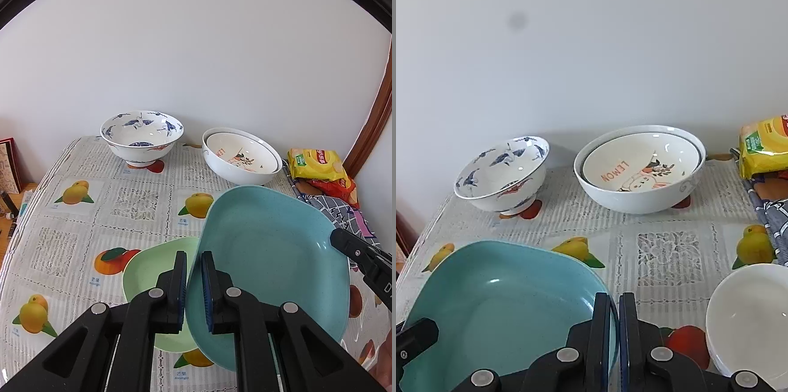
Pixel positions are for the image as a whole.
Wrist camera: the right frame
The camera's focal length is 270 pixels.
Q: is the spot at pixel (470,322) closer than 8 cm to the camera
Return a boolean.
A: False
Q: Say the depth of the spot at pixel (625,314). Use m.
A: 0.098 m
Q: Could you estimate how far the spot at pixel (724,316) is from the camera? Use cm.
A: 21.1 cm
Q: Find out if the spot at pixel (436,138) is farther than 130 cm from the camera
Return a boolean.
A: False
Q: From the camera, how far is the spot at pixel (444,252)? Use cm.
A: 43.3 cm
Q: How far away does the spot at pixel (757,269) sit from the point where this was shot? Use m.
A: 0.218 m
